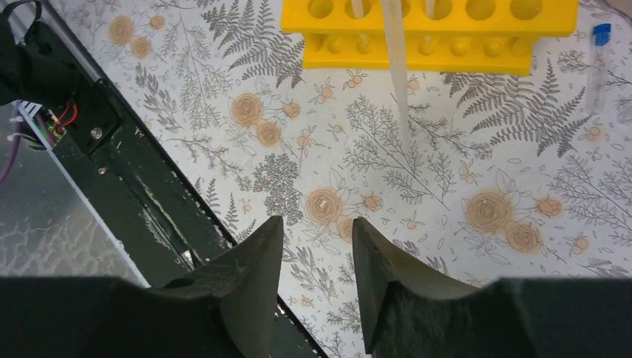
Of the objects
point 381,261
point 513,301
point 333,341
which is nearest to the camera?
point 513,301

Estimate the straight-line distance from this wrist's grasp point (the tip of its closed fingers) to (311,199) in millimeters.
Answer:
219

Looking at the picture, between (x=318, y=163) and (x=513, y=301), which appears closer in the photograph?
(x=513, y=301)

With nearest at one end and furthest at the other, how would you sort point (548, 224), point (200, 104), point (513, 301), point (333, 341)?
point (513, 301) → point (548, 224) → point (333, 341) → point (200, 104)

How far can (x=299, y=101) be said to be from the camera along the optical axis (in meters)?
0.372

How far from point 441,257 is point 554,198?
0.124 m

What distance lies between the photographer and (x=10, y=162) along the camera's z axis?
0.453 m

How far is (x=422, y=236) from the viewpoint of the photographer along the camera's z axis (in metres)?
0.342

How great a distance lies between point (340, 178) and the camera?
361mm

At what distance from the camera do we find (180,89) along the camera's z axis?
0.405 m

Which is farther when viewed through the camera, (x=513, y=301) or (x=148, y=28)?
(x=148, y=28)

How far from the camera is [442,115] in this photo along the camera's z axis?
339mm

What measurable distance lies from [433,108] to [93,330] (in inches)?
13.94

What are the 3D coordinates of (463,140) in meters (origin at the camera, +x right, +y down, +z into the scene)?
(0.150, -0.044, 0.334)

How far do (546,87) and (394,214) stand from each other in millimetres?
197

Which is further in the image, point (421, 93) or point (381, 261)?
point (421, 93)

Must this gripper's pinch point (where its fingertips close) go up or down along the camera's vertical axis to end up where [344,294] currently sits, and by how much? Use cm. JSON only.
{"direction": "down", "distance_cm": 10.7}

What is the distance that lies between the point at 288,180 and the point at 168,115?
0.181 metres

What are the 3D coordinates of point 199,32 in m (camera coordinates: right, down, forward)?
(-0.150, -0.188, 0.401)

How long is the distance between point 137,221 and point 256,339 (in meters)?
0.390

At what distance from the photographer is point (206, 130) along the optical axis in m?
0.397

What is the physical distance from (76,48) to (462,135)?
1.691 ft

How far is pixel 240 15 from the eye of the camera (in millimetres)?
389

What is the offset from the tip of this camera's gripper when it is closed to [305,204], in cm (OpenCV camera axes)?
(-1.4, 0.7, 22.0)

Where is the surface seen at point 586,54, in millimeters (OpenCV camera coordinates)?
(261, -125, 311)

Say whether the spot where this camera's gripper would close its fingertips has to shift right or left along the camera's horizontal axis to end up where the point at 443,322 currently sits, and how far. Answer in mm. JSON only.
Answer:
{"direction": "right", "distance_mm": 19}

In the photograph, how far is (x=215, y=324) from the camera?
55 mm
